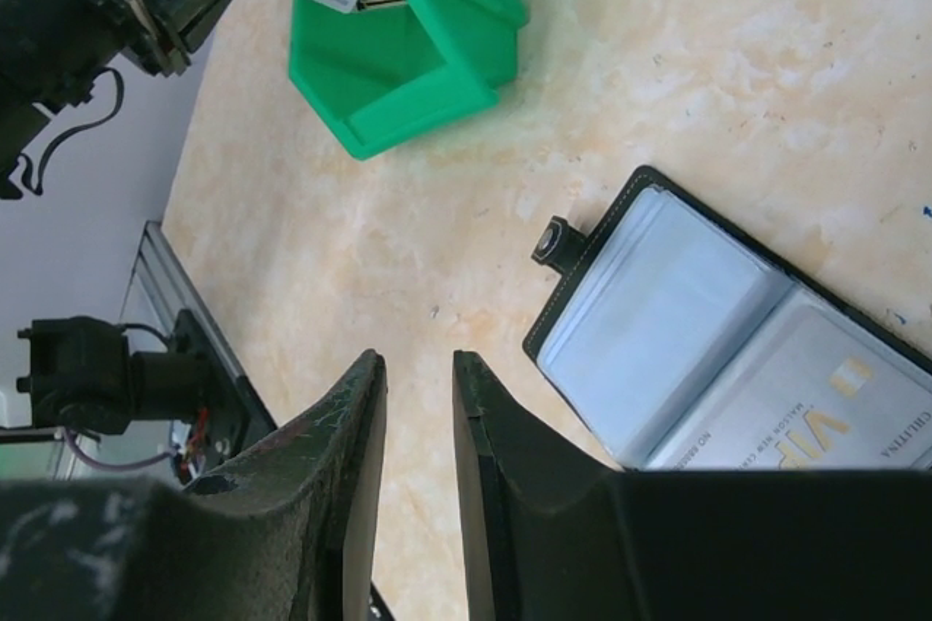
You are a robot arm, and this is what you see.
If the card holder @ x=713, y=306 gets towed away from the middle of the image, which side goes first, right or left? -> right
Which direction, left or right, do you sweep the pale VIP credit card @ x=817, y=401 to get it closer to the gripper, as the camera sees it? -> left
